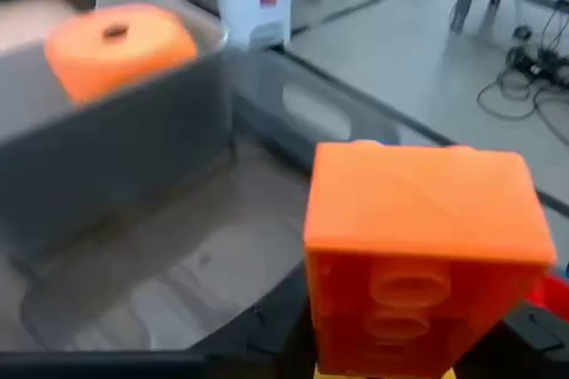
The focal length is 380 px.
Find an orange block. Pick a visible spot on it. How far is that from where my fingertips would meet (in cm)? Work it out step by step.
Where the fingertips would meet: at (376, 273), depth ≈ 10.9 cm
Orange block: at (429, 247), depth ≈ 5.2 cm
Forward = object depth - fingertip depth = 5.2 - 10.9 = -5.7 cm
Right of the fingertips ≈ 0.2 cm
Down from the fingertips ≈ -1.3 cm
Distance = √(forward² + right² + down²) = √((-5.7)² + 0.2² + (-1.3)²) = 5.8 cm
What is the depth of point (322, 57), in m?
2.028
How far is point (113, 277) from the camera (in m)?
0.218
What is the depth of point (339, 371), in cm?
9.0
